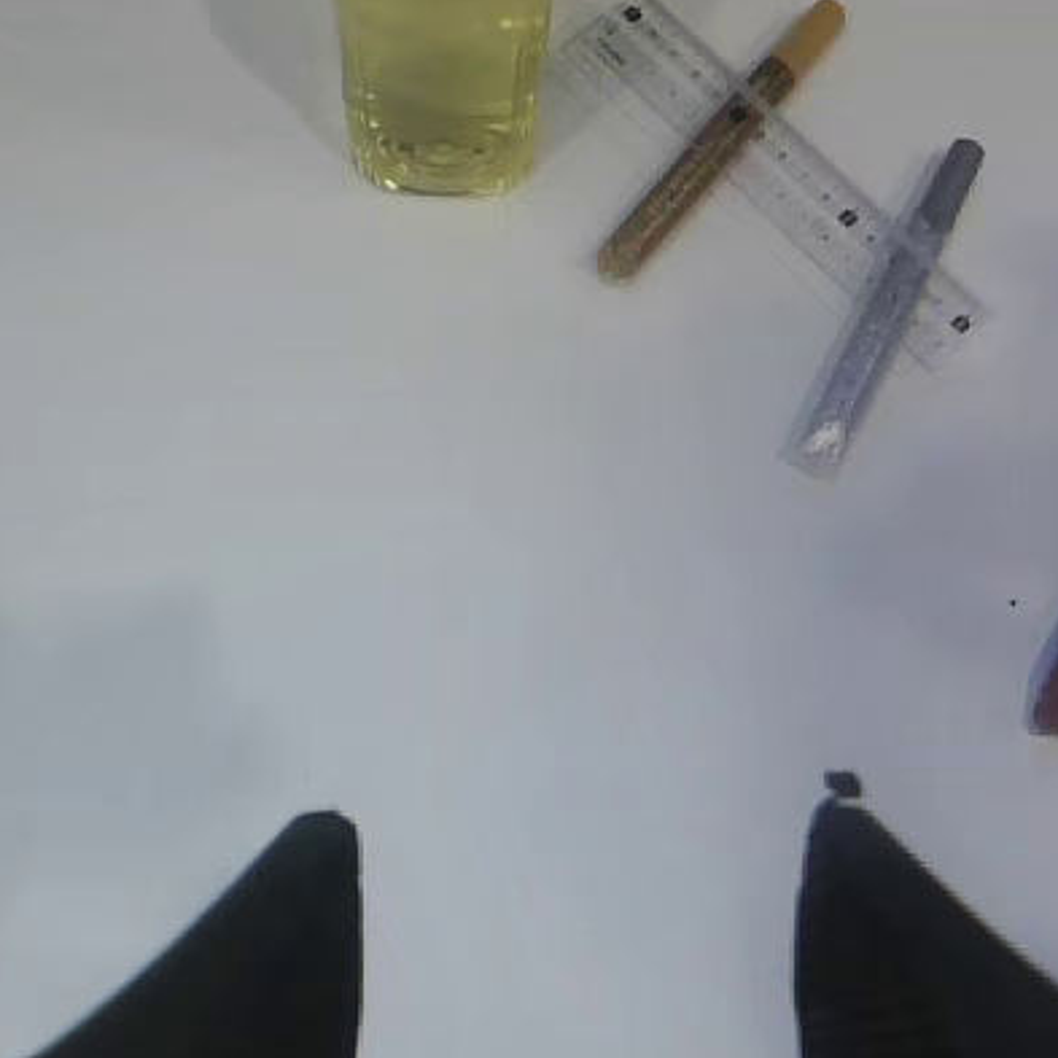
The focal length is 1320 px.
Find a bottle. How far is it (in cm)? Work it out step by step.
Pixel: (442, 28)
Edge pixels: (345, 72), (539, 72)
Size in the image = 539 - 345 = 194 px
True size ≈ 5.6 cm
Distance = focal length · true size / size in the image = 1320 · 5.6 / 194 = 38.1 cm
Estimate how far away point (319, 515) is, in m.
0.40
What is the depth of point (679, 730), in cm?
39.3
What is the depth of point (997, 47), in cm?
46.8
